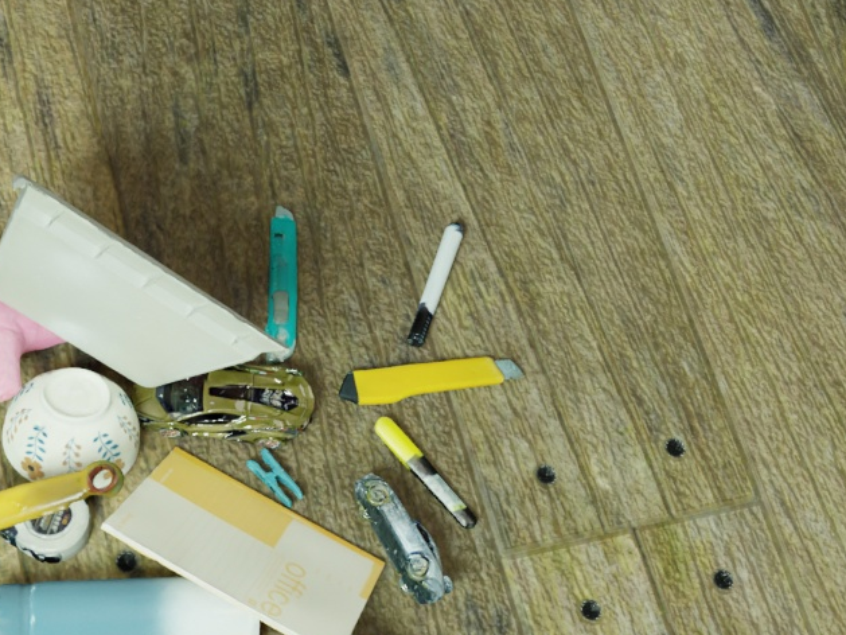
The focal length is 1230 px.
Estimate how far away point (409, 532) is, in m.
1.008
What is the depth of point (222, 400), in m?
1.037
